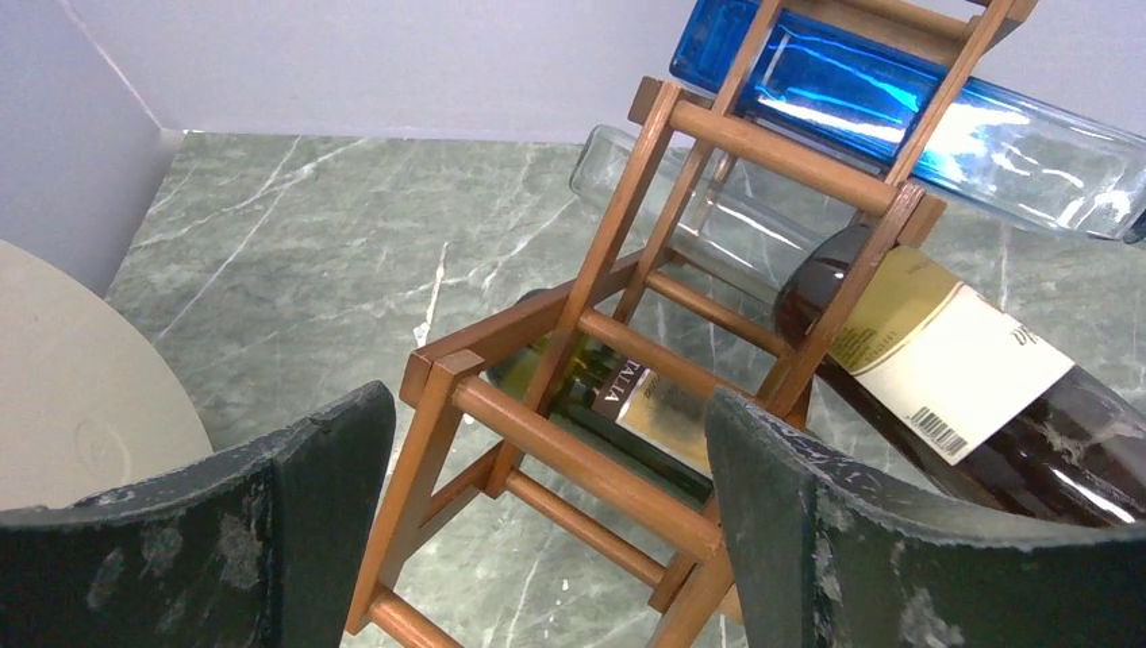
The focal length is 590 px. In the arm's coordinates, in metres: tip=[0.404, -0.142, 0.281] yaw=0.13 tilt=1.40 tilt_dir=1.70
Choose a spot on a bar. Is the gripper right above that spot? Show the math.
Bar: at (581, 459)
Spot straight below the gripper: (552, 448)
Gap right in the image ≈ 0.009 m
Gap up in the image ≈ -0.004 m
Image right, in the arm's axes = (cos(yaw), sin(yaw)) = (cos(0.13), sin(0.13)) = (0.992, 0.130)
Image up, in the arm's axes = (-sin(yaw), cos(yaw)) = (-0.130, 0.992)
Move = gap right × image right + gap up × image up = 0.009 × (0.992, 0.130) + (-0.004) × (-0.130, 0.992) = (0.009, -0.003) m
New position = tip + move = (0.404, -0.142) + (0.009, -0.003) = (0.413, -0.145) m
Distance to move = √(0.009² + (-0.003)²) = 0.009 m
Lined up (within 0.02 m)? 0.009 < 0.02, so yes
